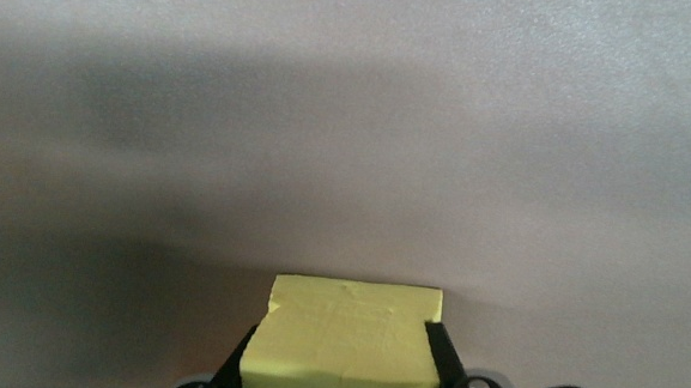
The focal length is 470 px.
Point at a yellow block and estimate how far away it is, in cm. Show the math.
Position in the image: (340, 375)
Endpoints: (241, 367), (434, 367)
Span in the image = 434 - 241 = 193 px
True span ≈ 5.2 cm
Depth = focal length * true span / span in the image = 470 * 5.2 / 193 = 12.7 cm
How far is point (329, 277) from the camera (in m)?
0.18
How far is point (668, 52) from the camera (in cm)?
15.2
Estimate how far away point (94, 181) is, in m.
0.17
